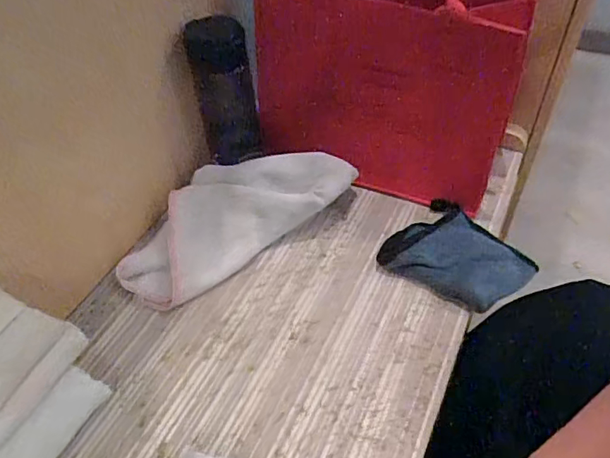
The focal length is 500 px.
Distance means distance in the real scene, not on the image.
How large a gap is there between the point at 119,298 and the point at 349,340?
262 mm

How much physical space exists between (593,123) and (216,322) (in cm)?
139.6

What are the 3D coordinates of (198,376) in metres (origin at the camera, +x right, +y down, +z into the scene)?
(-0.104, 0.145, 0.495)

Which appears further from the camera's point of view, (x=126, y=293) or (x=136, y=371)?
(x=126, y=293)

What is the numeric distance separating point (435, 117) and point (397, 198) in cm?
12.6

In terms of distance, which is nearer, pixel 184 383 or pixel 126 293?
pixel 184 383

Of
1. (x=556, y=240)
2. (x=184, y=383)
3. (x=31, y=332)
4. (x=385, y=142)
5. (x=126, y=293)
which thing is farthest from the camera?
(x=556, y=240)

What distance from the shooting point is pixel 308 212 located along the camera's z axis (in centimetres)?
58.1

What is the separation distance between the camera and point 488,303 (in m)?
0.532

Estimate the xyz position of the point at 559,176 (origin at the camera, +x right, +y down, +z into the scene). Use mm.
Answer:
(707, -145, 1403)

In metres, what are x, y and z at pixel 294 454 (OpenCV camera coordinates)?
(-0.009, 0.196, 0.439)

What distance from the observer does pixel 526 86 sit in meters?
0.635

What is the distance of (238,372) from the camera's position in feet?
1.619

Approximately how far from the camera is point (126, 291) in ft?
1.872

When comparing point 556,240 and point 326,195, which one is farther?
point 556,240

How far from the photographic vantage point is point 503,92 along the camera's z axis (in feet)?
2.080

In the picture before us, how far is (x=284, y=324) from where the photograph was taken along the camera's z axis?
529 mm

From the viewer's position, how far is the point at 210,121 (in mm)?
656

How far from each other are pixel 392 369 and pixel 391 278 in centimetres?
10.6

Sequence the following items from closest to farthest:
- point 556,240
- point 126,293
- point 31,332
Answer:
point 31,332 → point 126,293 → point 556,240

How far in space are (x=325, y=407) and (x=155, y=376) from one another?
0.563ft

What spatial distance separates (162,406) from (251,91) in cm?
39.2

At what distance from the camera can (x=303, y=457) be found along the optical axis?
43.6 cm
